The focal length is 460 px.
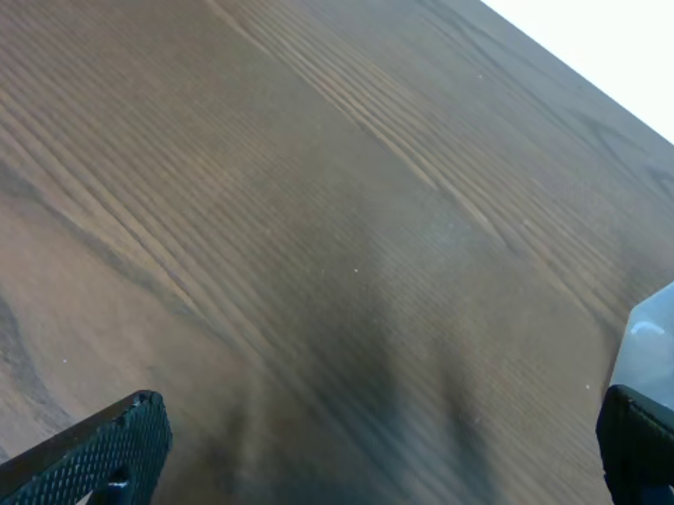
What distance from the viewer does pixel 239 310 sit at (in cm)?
22.5

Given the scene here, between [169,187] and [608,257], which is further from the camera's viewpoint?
[608,257]

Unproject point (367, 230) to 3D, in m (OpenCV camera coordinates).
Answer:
(0.019, -0.013, 0.280)

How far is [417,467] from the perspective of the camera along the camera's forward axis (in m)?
0.208

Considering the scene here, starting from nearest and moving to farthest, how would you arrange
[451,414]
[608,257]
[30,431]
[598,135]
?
[30,431], [451,414], [608,257], [598,135]

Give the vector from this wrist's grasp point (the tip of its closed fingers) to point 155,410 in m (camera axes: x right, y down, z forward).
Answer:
(-0.044, -0.002, 0.001)

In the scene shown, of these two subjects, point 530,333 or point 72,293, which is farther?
point 530,333

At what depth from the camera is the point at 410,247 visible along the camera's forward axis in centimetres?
28.4

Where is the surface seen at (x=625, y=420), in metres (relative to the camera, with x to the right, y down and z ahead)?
(0.054, 0.032, 0.081)

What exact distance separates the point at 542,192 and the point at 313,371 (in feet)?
0.833

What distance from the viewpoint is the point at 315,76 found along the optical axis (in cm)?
35.3

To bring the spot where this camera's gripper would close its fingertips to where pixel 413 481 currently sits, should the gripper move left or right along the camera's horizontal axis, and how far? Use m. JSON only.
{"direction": "right", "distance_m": 0.028}

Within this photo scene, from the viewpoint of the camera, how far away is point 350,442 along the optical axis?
0.676 feet

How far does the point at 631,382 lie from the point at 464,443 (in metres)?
0.115

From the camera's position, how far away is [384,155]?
32.5 cm

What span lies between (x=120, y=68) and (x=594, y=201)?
37.7cm

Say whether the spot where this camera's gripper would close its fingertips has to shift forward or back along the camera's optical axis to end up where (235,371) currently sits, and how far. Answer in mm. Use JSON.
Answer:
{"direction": "forward", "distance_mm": 114}

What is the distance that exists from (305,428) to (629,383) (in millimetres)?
191

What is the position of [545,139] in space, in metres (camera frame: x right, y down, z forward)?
(0.196, -0.106, 0.413)

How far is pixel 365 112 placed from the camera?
347 mm

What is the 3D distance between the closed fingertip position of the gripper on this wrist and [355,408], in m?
0.127

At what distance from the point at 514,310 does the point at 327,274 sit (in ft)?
0.403

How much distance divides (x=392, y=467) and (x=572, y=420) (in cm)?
11.7

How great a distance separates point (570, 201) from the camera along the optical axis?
0.369m

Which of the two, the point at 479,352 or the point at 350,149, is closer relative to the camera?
the point at 479,352

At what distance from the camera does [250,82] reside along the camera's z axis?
32.4 centimetres

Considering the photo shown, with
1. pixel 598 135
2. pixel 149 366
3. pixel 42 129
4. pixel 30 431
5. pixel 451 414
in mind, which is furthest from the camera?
pixel 598 135
